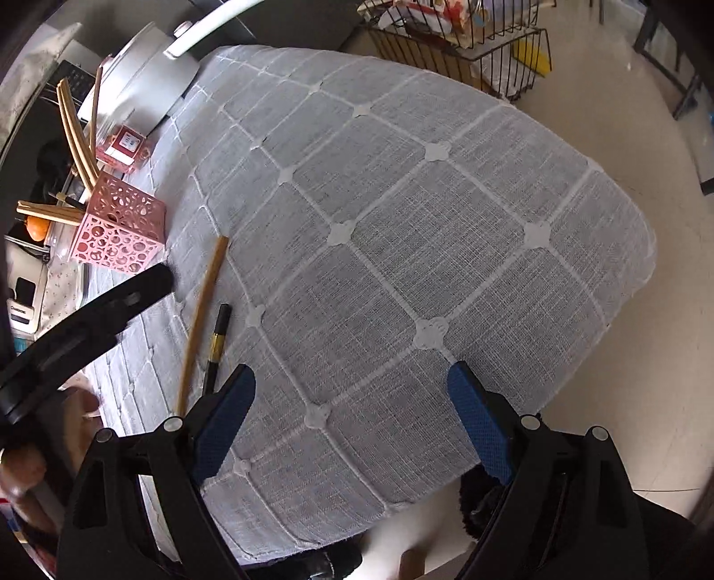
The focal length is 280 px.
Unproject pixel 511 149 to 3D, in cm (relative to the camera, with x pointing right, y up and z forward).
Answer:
(8.8, 8.1, 11.8)

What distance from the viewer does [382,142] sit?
15.0cm

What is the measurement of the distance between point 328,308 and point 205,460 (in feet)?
0.315

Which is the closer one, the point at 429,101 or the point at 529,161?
the point at 529,161

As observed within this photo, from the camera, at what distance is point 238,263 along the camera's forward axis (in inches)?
7.11

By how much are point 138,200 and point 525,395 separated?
362 millimetres

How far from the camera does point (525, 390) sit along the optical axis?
9.9cm

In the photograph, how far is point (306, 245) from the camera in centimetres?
15.6

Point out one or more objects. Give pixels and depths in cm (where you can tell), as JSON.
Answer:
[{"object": "wooden chopstick", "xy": [201, 321], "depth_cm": 18.5}, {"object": "square holder", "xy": [118, 227]}, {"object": "shorter black chopstick", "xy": [216, 343], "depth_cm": 17.0}, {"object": "red-labelled jar", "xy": [125, 147]}, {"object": "white pot", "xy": [143, 84]}, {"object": "bench", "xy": [401, 249], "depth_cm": 13.3}]

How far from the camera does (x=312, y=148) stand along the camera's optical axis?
6.84 inches

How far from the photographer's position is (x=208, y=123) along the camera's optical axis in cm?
26.0

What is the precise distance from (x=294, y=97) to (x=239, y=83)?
14.6 centimetres

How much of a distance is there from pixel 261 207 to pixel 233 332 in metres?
0.089

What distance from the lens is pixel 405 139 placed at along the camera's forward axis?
0.143 meters

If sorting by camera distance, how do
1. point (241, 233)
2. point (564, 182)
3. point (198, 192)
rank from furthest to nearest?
point (198, 192)
point (241, 233)
point (564, 182)

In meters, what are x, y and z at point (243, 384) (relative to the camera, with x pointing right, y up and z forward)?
(-0.043, -0.036, 0.100)

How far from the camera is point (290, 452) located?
5.33 inches

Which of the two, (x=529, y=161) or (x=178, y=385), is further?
(x=178, y=385)
